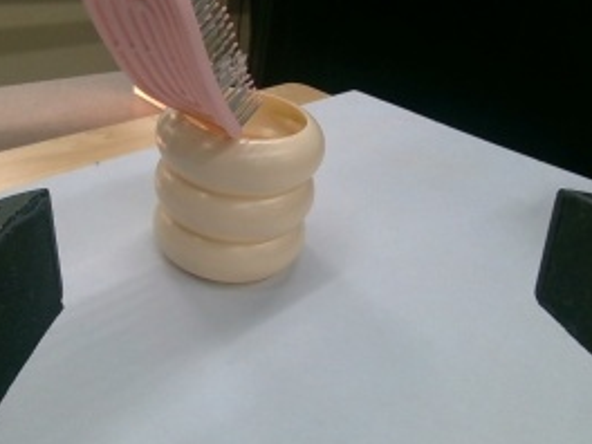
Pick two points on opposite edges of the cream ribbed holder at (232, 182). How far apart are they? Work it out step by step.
Real span ~ 9.7 cm
Edges: (155, 187), (312, 187)
Span in the image = 312 - 155 = 157 px
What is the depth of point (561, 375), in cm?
27.9
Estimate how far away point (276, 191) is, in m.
0.28
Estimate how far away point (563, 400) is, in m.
0.27
